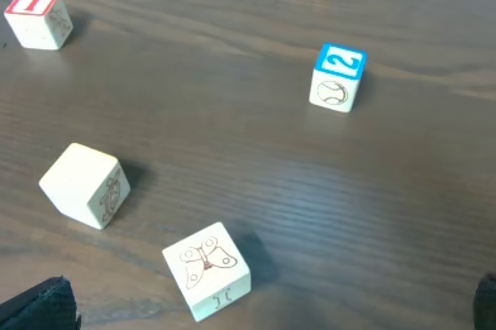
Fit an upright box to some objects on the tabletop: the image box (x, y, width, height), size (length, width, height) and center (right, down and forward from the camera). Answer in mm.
1. small white cube: [162, 223, 89, 98]; [31, 30, 29]; [-18, 53, 196] mm
2. small white cube: [39, 143, 91, 86]; [32, 31, 31]; [-84, 15, 222] mm
3. small white cube: [310, 44, 57, 69]; [29, 25, 35]; [58, -55, 266] mm

